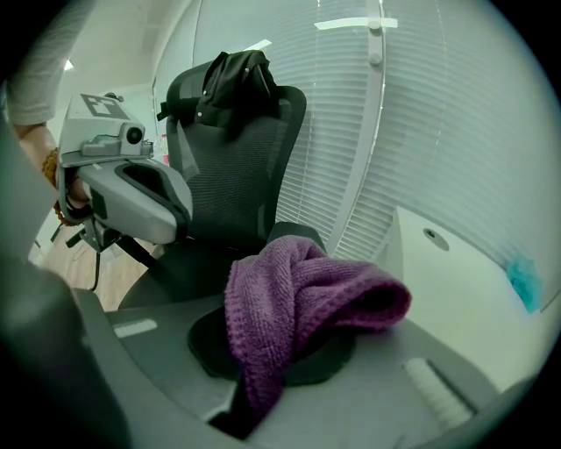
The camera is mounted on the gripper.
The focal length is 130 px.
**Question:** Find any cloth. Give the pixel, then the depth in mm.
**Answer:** x=299, y=307, 49 mm

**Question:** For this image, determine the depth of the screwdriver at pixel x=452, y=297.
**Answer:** I can't tell, because I don't see any screwdriver.

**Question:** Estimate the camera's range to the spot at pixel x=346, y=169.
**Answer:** Roughly 353 mm.

